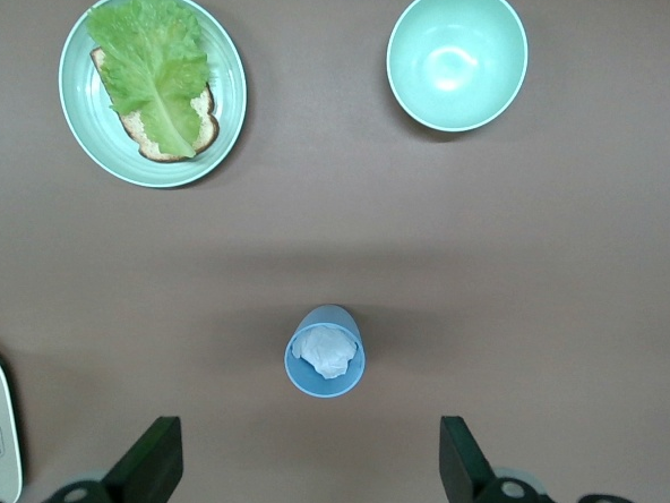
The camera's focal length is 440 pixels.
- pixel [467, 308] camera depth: 20.4 in
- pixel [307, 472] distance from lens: 22.3 in
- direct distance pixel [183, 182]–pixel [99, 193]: 4.4 in
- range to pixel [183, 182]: 19.0 in
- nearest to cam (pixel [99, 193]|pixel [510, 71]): Pixel [510, 71]
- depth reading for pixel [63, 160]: 19.9 in
